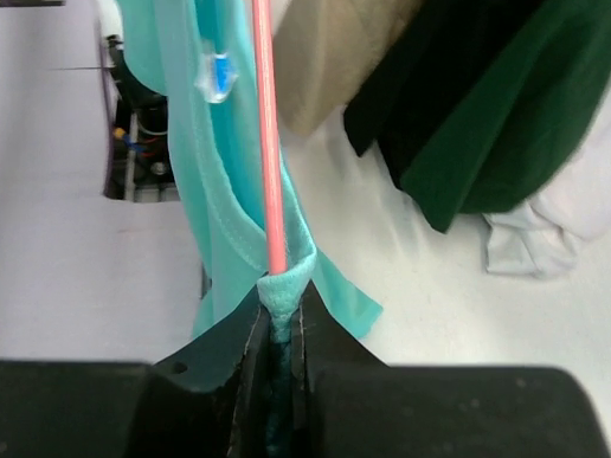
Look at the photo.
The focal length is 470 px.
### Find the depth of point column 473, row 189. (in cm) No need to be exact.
48 cm.

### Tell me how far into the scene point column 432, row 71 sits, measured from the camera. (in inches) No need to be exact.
17 in, roughly.

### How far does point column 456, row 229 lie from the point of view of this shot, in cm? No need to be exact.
Roughly 57 cm.

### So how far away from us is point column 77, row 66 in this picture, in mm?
Roughly 671 mm.

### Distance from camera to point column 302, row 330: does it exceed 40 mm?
Yes

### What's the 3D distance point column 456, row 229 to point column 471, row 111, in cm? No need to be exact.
About 20 cm apart.

